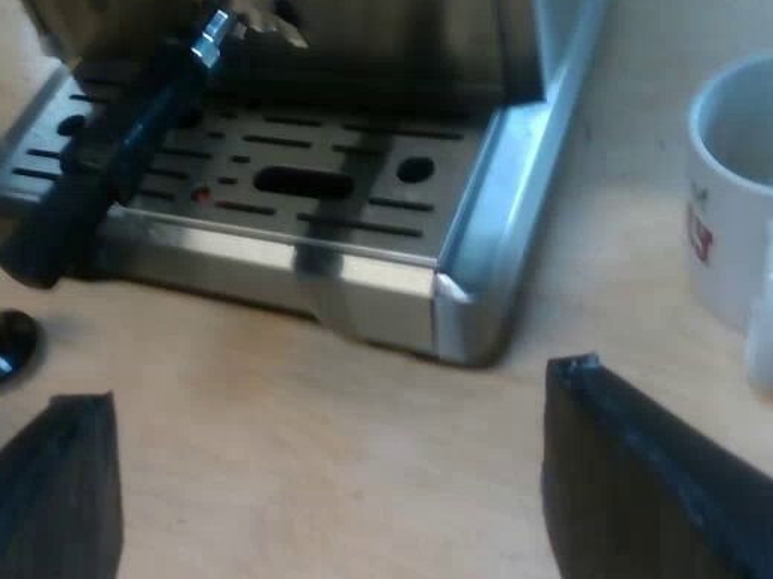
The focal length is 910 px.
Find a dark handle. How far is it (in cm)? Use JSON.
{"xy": [119, 158], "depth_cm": 35.1}
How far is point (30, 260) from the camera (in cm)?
33.1
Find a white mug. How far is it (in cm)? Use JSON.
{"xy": [732, 201], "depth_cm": 35.8}
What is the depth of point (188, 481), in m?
0.438
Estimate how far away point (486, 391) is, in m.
0.428
